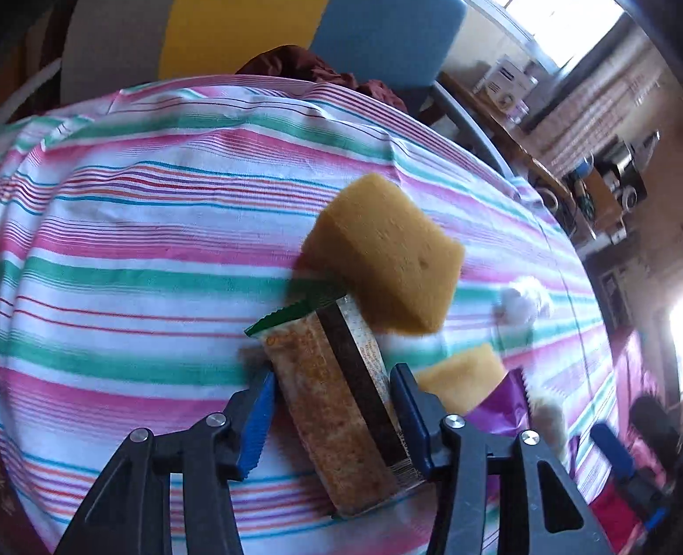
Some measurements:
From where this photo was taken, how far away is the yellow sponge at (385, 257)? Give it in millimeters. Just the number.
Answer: 120
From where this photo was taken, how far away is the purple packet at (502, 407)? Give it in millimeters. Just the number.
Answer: 94
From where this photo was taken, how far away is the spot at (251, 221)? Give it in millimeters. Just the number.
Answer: 153
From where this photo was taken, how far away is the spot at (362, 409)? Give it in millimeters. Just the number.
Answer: 96
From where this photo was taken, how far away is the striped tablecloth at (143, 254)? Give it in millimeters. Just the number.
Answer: 116
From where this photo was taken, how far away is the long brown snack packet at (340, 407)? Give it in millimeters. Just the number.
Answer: 97
